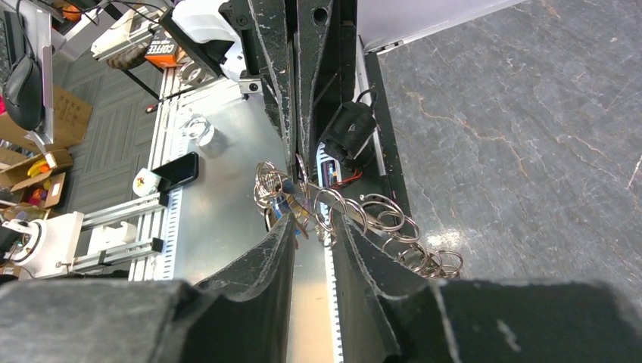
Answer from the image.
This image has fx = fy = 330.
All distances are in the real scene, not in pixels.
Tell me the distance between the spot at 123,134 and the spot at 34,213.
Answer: 801 millimetres.
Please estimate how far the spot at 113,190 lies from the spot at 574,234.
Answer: 2403 millimetres.
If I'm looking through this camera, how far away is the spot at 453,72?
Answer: 618 millimetres.
